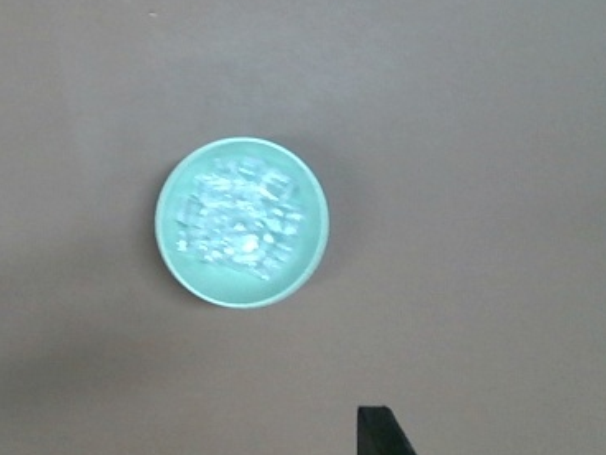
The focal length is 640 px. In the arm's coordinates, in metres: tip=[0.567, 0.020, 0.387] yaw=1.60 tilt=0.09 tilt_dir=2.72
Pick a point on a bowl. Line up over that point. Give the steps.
Bowl: at (177, 257)
Where the gripper would land: (177, 244)
Error right in the image ≈ 0.000 m
Error up in the image ≈ -0.011 m
Image right, in the arm's axes = (cos(yaw), sin(yaw)) = (cos(1.60), sin(1.60)) = (-0.029, 1.000)
Image up, in the arm's axes = (-sin(yaw), cos(yaw)) = (-1.000, -0.029)
Move = error right * image right + error up * image up = 0.000 * (-0.029, 1.000) + (-0.011) * (-1.000, -0.029) = (0.011, 0.000) m
Goal = tip + move = (0.567, 0.020) + (0.011, 0.000) = (0.578, 0.020) m
Distance to move = sqrt(0.011^2 + 0.000^2) = 0.011 m
Already lined up (within 0.02 m)? 0.011 < 0.02, so yes
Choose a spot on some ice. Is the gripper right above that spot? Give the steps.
Ice: at (242, 215)
Where the gripper would land: (177, 244)
Error right in the image ≈ 0.055 m
Error up in the image ≈ 0.022 m
Image right, in the arm's axes = (cos(yaw), sin(yaw)) = (cos(1.60), sin(1.60)) = (-0.029, 1.000)
Image up, in the arm's axes = (-sin(yaw), cos(yaw)) = (-1.000, -0.029)
Move = error right * image right + error up * image up = 0.055 * (-0.029, 1.000) + 0.022 * (-1.000, -0.029) = (-0.024, 0.054) m
Goal = tip + move = (0.567, 0.020) + (-0.024, 0.054) = (0.543, 0.074) m
Distance to move = sqrt((-0.024)^2 + 0.054^2) = 0.059 m
Lined up (within 0.02 m)? 0.059 >= 0.02, so no
